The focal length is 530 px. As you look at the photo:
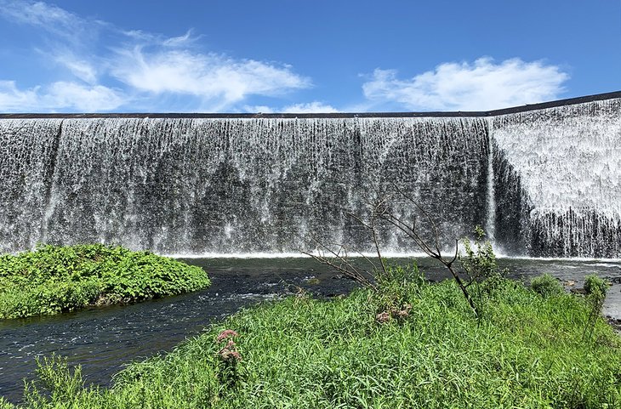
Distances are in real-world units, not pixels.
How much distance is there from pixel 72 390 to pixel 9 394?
3.70 ft

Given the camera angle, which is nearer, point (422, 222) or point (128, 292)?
point (128, 292)

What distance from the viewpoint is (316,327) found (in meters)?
5.89

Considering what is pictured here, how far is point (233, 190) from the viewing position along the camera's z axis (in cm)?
1850

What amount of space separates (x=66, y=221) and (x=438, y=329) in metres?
15.9

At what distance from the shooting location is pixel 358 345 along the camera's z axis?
4625 mm

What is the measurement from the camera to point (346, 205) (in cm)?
1836

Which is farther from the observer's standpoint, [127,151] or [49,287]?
[127,151]

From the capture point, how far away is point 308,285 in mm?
11102

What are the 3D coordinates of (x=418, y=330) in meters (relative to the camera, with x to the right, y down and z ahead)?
(1.06, 1.24, 5.27)

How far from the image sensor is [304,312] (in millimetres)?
6684

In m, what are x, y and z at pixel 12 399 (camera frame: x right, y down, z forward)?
(-2.76, 1.80, 4.94)

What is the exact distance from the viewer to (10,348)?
6.69m

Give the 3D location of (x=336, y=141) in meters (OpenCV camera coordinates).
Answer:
(0.92, -2.24, 18.95)

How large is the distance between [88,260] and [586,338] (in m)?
8.62

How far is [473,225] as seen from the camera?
17859mm

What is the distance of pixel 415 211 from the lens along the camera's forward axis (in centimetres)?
1831

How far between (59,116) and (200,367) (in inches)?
690

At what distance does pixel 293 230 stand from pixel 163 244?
438 centimetres

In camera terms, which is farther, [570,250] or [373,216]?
[570,250]

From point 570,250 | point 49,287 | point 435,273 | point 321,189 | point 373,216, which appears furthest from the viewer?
point 321,189

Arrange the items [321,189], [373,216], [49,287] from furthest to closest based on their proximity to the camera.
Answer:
[321,189], [49,287], [373,216]

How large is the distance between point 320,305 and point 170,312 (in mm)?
2862
